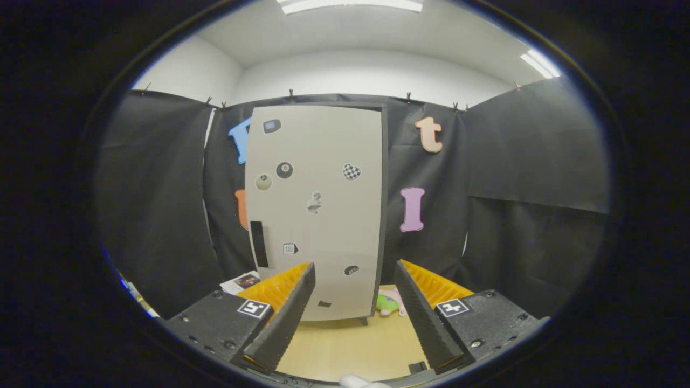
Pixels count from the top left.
Q1. Tell me the distance between the plush toy seen at x=390, y=302 and pixel x=472, y=88. Tell me briefly.
A1. They're about 200.6 cm apart.

Q2. Tell me the distance between pixel x=426, y=199 and pixel x=262, y=101. Tell me briefly.
A2. They're about 138.9 cm apart.

Q3. Tell me the distance between pixel x=212, y=184 and pixel x=240, y=103. Tell me briefly.
A3. They're about 74.4 cm apart.

Q4. Tell me the distance between pixel x=222, y=258 and pixel x=211, y=233. Tell me briefly.
A4. They're about 22.6 cm apart.

Q5. Is the plush toy seen at x=390, y=302 nearer to the camera than pixel x=472, y=88, or the other way round? Tell me briefly.
A5. Should be the plush toy seen at x=390, y=302.

